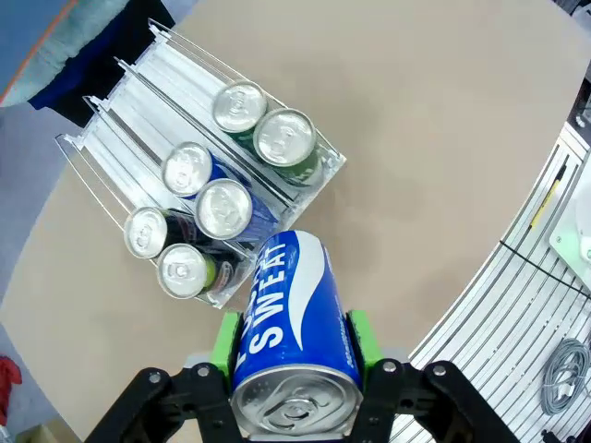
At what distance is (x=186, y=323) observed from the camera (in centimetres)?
42.1

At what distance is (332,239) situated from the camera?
1.315 feet

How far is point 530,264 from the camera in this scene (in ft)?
1.582

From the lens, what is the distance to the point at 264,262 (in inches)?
7.02

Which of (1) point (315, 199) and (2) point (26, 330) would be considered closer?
(1) point (315, 199)

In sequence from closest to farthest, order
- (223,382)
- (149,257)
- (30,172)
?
1. (223,382)
2. (149,257)
3. (30,172)

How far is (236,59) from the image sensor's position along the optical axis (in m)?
0.437

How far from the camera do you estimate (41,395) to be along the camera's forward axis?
1442 mm

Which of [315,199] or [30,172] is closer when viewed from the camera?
[315,199]

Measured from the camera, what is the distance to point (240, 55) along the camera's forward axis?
437 millimetres

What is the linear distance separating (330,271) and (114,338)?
1.394 ft

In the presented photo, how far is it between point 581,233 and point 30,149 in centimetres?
253.7

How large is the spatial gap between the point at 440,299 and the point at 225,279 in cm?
25.6

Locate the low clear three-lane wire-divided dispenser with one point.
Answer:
[111,120]

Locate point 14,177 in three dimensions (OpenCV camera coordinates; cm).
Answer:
(-184.7, -30.6, 159.2)

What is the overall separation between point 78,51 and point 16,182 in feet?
6.023

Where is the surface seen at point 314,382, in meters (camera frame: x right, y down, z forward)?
(0.006, 0.051, 0.099)

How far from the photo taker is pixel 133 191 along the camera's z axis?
0.443m
